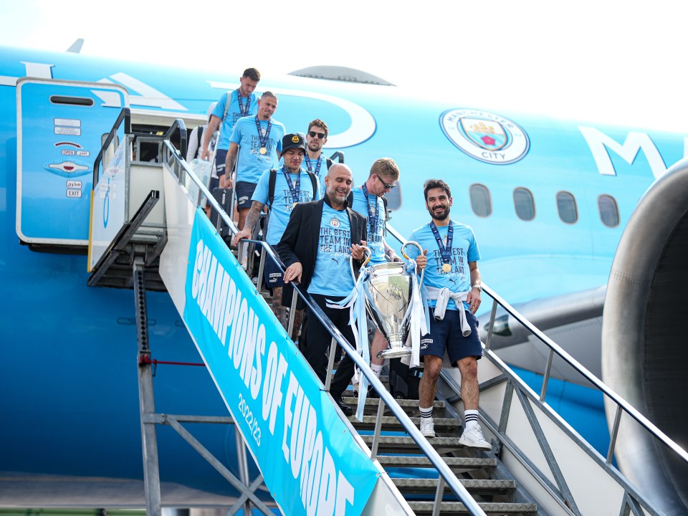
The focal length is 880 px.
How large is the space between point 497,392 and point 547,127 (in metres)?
5.57

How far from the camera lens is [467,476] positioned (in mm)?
5289

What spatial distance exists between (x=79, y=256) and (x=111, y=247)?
1.21 metres

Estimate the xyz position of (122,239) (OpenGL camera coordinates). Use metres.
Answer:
(-1.57, 0.14, -6.28)

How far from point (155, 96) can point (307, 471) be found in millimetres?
5300

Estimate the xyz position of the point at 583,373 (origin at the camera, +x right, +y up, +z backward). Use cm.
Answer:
(138, -67, -509)

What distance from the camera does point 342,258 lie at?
15.8ft

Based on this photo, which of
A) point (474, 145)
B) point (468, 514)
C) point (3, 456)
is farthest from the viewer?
point (474, 145)

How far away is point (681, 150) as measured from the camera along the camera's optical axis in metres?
11.2

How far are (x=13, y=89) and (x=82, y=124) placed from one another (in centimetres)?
86

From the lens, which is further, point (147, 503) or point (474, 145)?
point (474, 145)

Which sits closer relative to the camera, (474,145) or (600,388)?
(600,388)

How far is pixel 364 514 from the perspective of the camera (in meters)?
3.87

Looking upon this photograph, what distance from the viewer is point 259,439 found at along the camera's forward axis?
4.73 metres

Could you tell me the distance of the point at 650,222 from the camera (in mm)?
6062

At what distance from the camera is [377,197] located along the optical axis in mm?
5469

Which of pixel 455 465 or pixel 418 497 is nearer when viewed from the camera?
pixel 455 465

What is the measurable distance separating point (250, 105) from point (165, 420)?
2600 millimetres

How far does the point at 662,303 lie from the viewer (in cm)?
618

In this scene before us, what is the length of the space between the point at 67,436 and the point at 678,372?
4.94 m

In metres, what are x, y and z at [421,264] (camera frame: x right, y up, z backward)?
(0.40, -0.03, -4.63)

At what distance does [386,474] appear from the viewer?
12.5 ft

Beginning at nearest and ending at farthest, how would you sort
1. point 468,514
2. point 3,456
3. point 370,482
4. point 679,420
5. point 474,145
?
point 370,482
point 468,514
point 679,420
point 3,456
point 474,145
